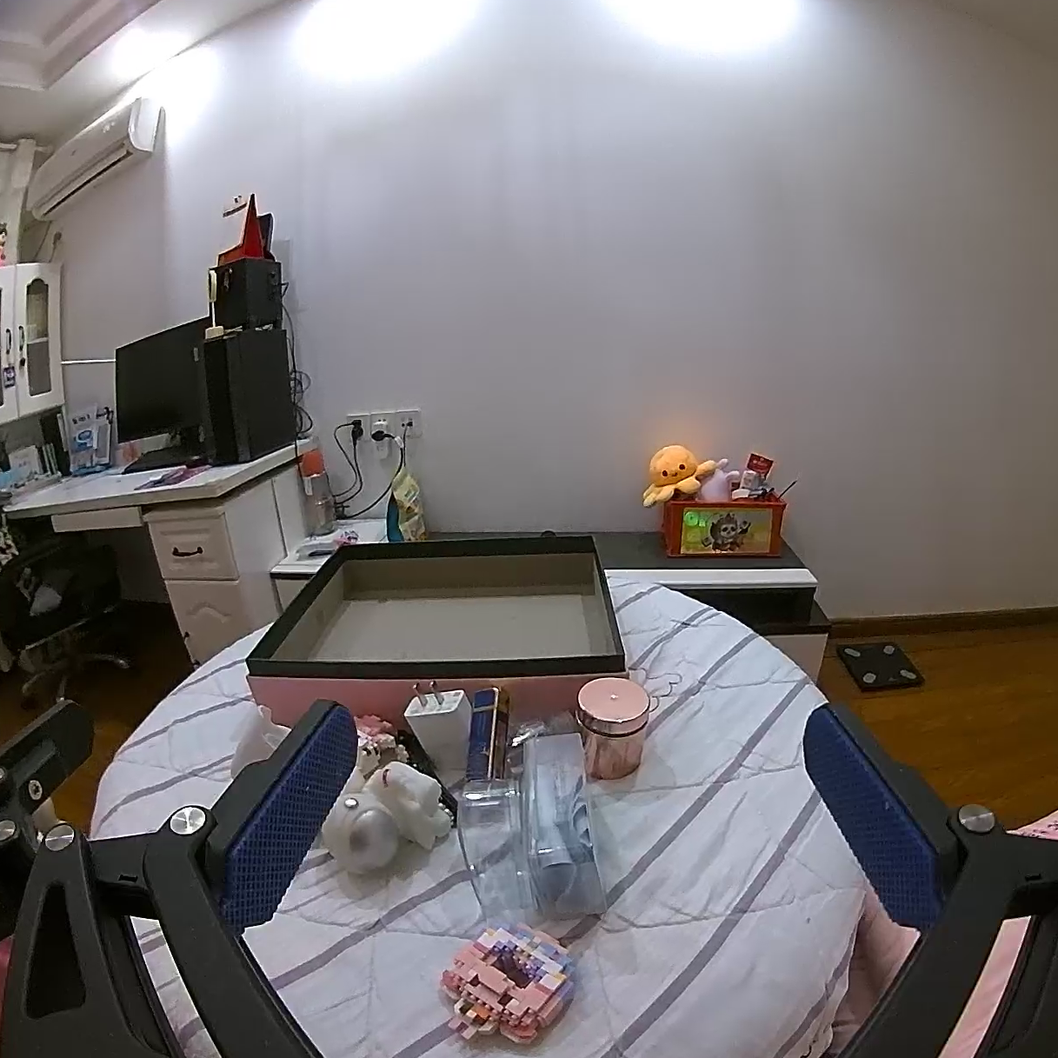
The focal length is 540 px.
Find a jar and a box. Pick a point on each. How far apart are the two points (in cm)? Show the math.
Jar: at (613, 706), depth ≈ 31.6 cm
Box: at (724, 529), depth ≈ 141.3 cm
Offset in the image plane ≈ 41.3 cm
Depth offset = 141.3 - 31.6 = 109.7 cm
Total distance = √(offset in the image plane² + depth offset²) = √(41.3² + 109.7²) = 117.2 cm
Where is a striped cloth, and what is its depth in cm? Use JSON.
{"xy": [719, 949], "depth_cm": 19.7}
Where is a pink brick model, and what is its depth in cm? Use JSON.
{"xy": [511, 981], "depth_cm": 17.1}
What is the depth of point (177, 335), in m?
1.277
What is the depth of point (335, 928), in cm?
20.3
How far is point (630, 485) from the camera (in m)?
1.598
